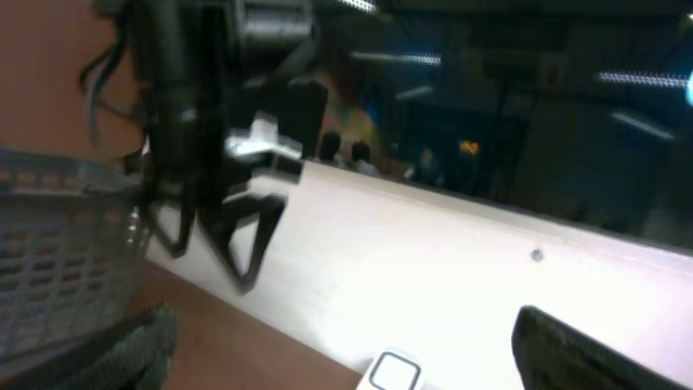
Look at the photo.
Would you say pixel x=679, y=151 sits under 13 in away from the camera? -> no
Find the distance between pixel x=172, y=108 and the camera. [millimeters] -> 230 mm
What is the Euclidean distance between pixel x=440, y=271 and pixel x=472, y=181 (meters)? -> 0.247 m
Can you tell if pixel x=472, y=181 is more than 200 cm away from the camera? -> no
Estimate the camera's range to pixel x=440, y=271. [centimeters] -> 70.7 cm
